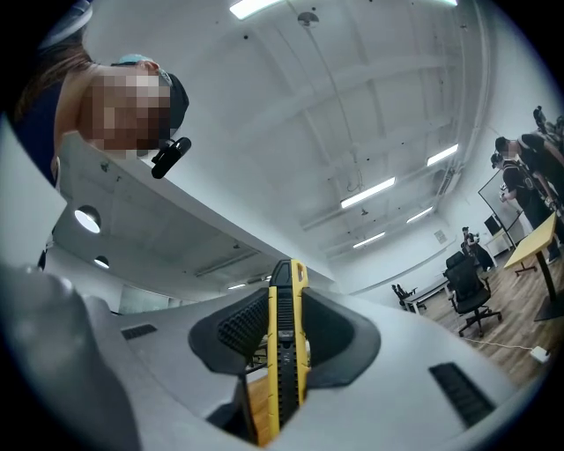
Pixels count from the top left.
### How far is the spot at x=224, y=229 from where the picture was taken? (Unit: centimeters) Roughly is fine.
Approximately 140 centimeters.

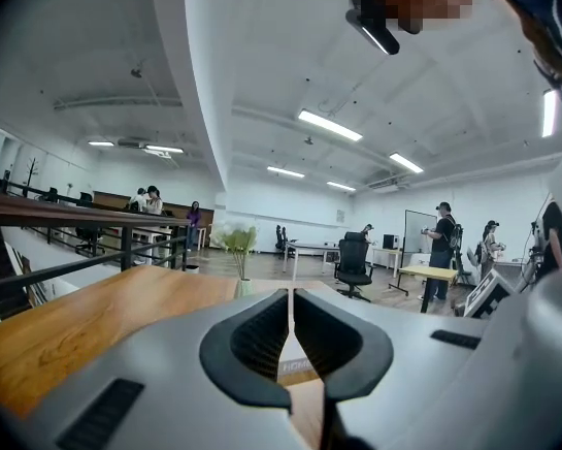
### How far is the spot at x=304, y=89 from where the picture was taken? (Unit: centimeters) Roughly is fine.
Approximately 196 centimeters.

